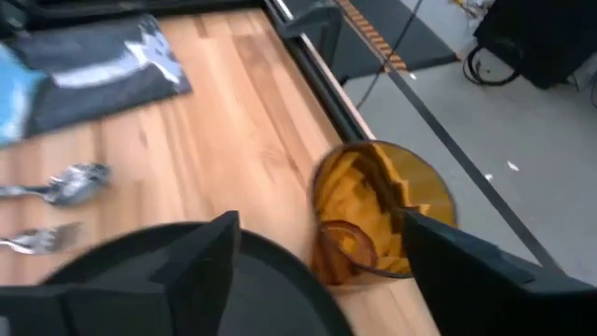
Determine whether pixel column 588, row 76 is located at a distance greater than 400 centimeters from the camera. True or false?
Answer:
False
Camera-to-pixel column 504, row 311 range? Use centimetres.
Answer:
6
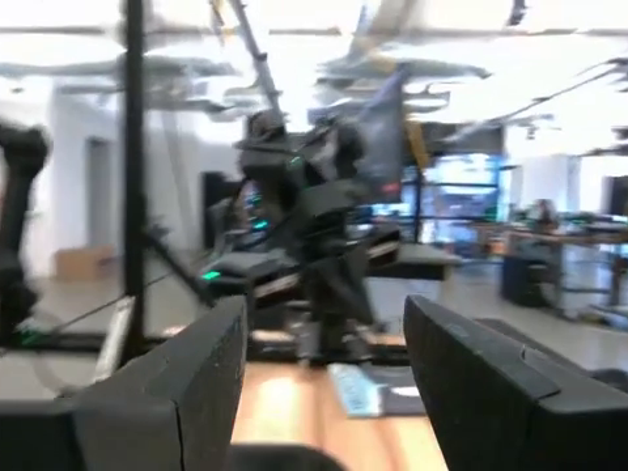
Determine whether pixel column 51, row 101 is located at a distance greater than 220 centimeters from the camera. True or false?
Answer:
True
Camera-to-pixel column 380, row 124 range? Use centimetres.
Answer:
133
